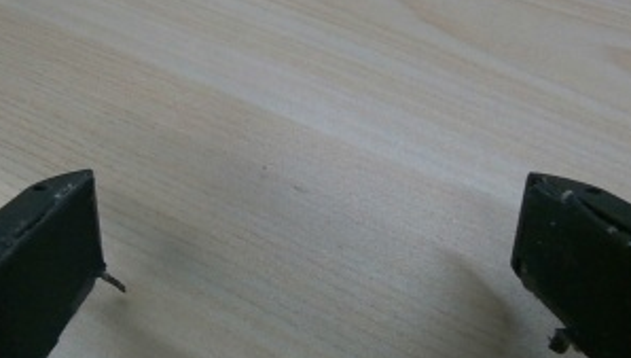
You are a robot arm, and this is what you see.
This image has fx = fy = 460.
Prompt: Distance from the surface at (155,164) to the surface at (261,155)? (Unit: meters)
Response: I get 0.028 m.

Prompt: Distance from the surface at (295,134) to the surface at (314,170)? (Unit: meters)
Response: I get 0.012 m.

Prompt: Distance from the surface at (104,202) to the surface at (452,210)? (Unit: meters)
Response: I get 0.087 m.

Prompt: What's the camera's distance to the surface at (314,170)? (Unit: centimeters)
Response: 12.0 cm or so.

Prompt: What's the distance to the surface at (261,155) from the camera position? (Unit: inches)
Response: Roughly 4.8 in from the viewpoint.

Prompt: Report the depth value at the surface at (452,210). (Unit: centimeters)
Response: It's about 11.9 cm away.

